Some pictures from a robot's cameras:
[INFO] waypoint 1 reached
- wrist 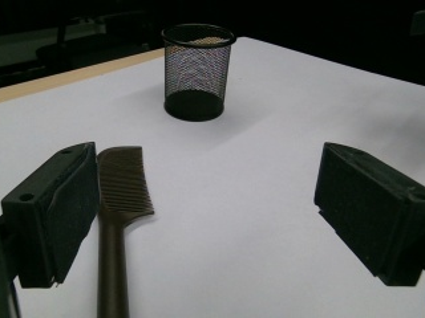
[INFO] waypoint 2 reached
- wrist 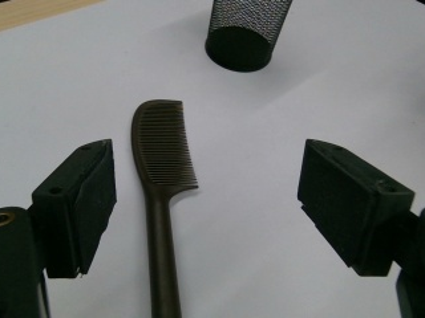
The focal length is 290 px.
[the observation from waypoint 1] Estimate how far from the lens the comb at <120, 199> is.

It's about 0.248 metres away.

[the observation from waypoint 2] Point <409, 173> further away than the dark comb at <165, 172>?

yes

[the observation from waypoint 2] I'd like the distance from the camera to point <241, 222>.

0.237 metres.

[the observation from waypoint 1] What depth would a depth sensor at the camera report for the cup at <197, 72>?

Maybe 0.333 metres.

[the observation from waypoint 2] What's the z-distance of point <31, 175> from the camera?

Its depth is about 0.228 metres.

